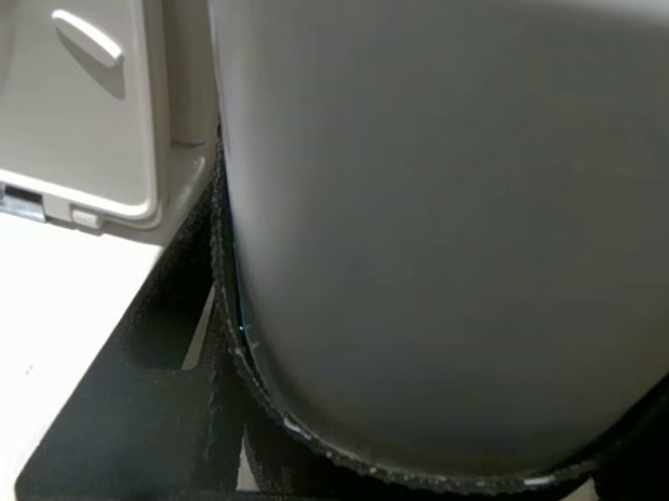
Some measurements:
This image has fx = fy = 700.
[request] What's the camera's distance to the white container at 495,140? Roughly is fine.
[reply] roughly 5 cm
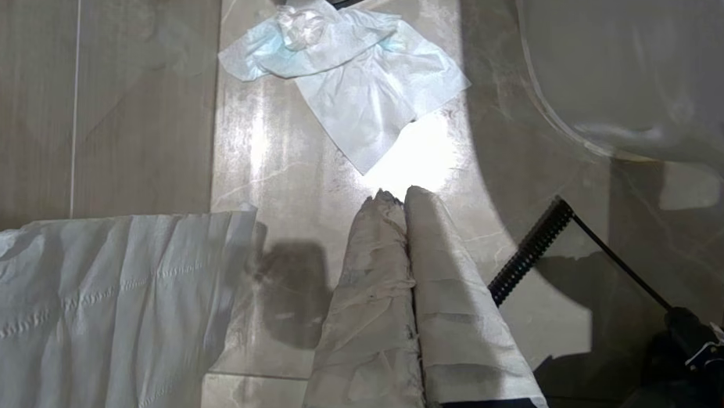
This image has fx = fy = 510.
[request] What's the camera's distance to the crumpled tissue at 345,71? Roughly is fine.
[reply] roughly 58 cm
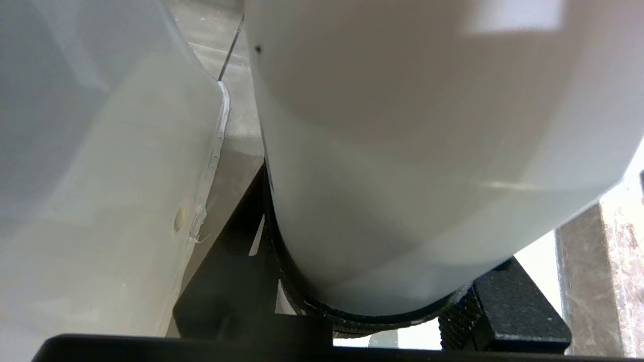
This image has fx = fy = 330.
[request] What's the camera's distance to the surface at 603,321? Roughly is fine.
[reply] roughly 22 cm
